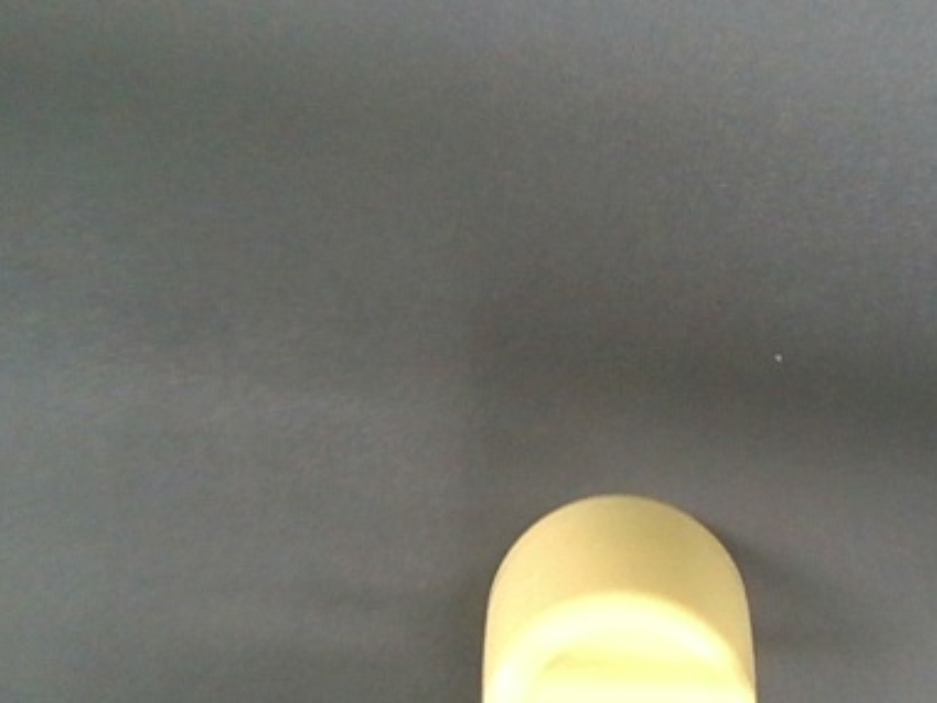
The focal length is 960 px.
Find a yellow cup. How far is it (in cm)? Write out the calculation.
Pixel: (618, 632)
Endpoints: (485, 677), (753, 677)
Size in pixels = 753 − 485 = 268 px
Actual size ≈ 5.5 cm
Distance from the camera = focal length × actual size ÷ size in pixels = 960 × 5.5 ÷ 268 = 19.7 cm
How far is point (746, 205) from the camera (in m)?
0.26
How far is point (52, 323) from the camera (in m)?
0.26
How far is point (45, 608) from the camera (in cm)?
27.1
